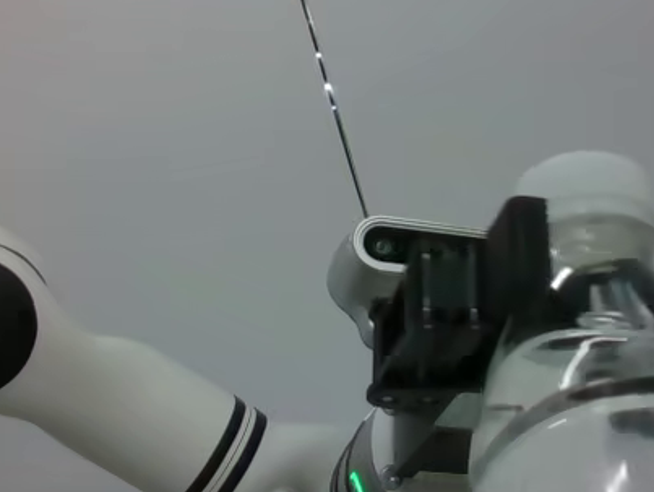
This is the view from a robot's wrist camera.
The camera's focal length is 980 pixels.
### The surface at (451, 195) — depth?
83.0cm.

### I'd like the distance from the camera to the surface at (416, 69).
Around 83.0cm.

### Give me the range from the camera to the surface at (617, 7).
The surface at (617, 7) sits about 84.0cm away.

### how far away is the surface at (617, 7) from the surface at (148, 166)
About 42.3cm.

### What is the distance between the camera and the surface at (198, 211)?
82.0cm, roughly.

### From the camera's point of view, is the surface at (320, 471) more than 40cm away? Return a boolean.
true

